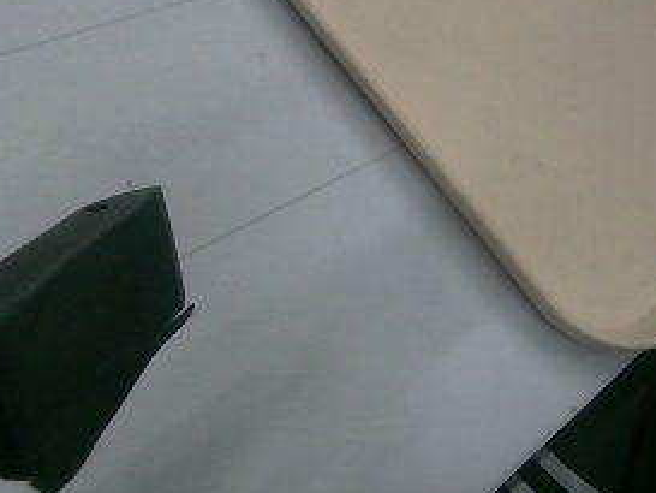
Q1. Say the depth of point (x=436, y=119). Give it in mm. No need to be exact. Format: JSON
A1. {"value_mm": 207}

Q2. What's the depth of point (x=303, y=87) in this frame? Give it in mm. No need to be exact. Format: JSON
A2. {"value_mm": 215}

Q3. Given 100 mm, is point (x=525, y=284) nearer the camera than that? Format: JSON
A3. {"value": false}

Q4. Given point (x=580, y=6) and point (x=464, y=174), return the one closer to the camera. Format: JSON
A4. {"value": "point (x=464, y=174)"}

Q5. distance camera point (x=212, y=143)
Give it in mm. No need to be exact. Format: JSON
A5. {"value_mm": 200}

